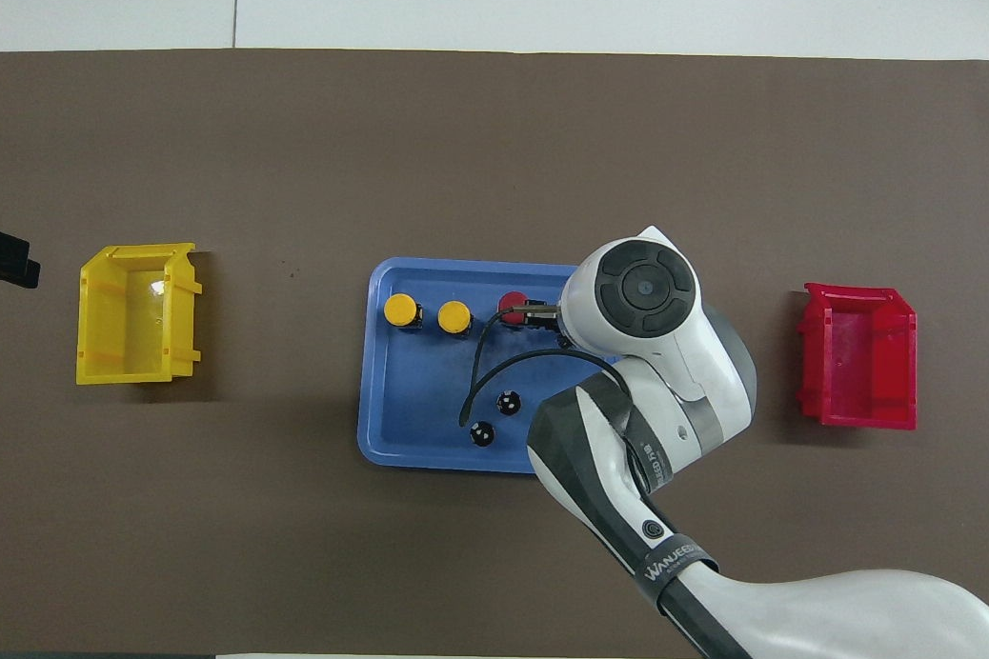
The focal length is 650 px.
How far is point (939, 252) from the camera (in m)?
0.88
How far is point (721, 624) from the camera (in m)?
0.38
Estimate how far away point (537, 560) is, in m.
0.82
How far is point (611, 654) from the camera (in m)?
0.81
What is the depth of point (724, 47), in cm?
90.2
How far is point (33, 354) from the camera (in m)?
0.85
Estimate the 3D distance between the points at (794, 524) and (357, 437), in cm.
56.2
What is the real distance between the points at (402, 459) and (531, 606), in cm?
24.4
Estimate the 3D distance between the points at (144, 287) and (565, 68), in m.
0.63
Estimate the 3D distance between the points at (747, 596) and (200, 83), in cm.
89.9
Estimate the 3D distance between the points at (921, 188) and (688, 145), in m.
0.32
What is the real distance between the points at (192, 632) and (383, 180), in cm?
62.3
